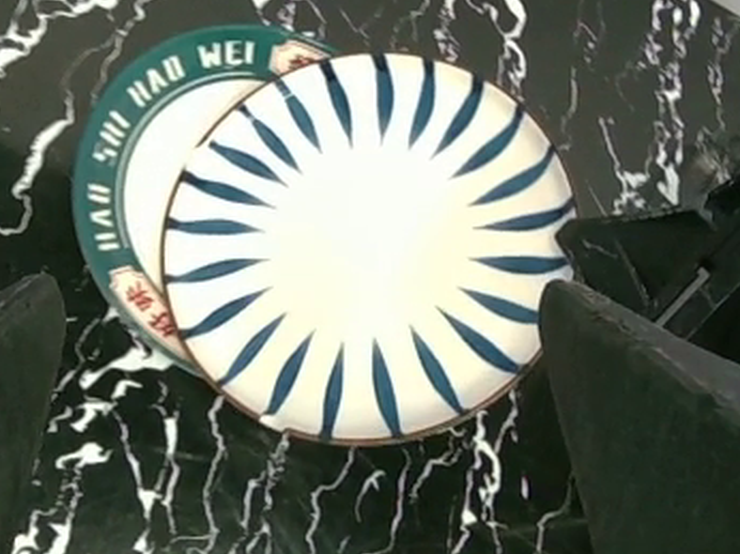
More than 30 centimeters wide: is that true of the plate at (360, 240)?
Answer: Nope.
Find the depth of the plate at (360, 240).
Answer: 37.1 centimeters.
